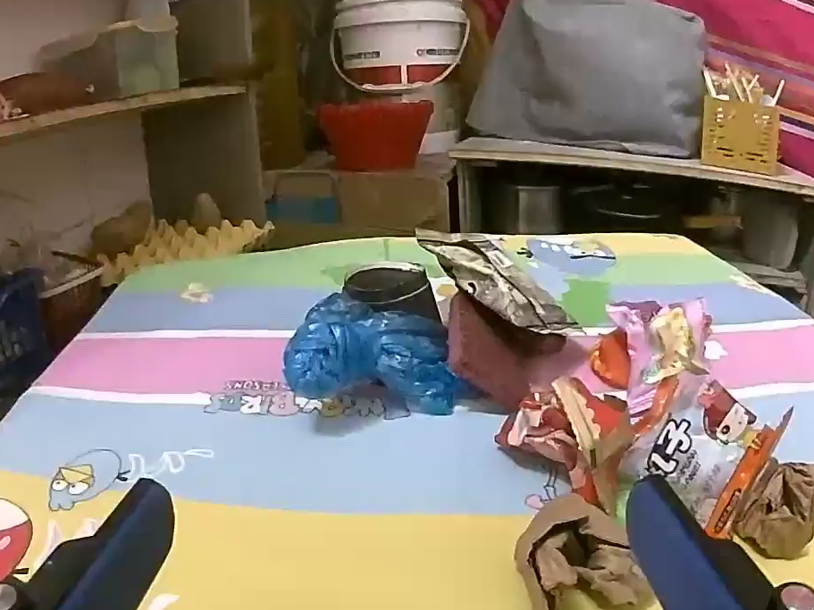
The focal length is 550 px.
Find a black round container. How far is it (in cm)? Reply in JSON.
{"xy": [394, 287], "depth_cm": 35.7}
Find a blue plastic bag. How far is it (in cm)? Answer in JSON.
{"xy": [344, 343], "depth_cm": 31.8}
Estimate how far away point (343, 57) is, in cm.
113.1
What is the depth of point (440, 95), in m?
1.130
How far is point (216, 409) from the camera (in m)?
0.358
